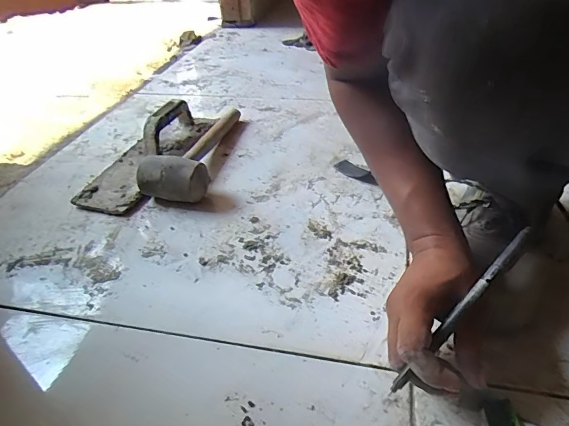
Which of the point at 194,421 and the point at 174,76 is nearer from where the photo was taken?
the point at 194,421

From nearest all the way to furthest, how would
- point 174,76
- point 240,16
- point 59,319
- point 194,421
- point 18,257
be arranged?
point 194,421, point 59,319, point 18,257, point 174,76, point 240,16

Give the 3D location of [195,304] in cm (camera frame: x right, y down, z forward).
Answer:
(-9.6, 10.0, 44.0)

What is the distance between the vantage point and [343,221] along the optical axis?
1.784 ft

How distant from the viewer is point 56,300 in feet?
1.498

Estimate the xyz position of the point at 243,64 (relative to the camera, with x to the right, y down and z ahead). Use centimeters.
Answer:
(-11.3, -40.7, 111.8)

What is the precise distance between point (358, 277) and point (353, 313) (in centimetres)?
5.2

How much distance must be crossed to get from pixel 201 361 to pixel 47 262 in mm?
266

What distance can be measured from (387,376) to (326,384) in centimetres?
5.6

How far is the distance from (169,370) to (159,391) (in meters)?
0.021

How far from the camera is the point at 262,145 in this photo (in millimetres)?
729

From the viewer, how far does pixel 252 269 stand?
0.477 metres

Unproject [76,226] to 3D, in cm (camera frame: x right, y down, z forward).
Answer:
(-28.7, 2.0, 56.2)

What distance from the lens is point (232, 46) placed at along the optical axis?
1.249m

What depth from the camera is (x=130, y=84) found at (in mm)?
1261

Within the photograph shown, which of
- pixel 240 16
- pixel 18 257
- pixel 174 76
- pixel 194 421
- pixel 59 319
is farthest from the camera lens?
pixel 240 16

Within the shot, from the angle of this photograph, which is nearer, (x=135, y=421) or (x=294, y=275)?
(x=135, y=421)

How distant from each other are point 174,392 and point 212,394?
0.121 ft

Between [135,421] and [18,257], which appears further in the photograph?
[18,257]

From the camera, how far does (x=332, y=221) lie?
0.544m

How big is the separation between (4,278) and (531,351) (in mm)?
581

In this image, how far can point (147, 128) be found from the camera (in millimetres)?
668

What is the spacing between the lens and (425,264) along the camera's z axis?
13.30 inches
